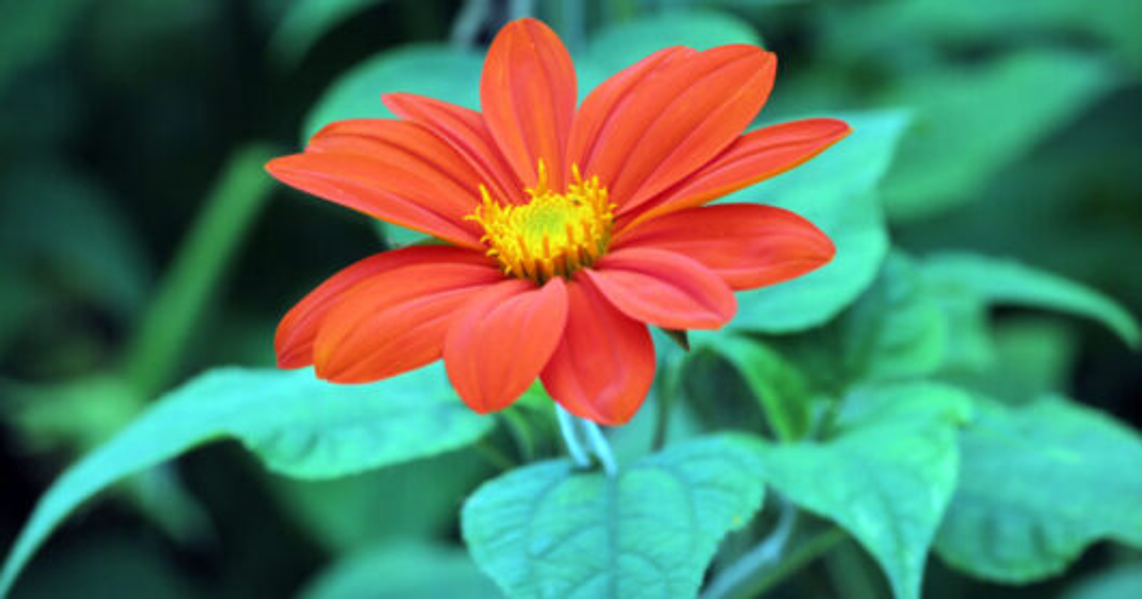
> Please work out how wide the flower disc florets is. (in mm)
18 mm
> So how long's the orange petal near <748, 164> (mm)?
31 mm
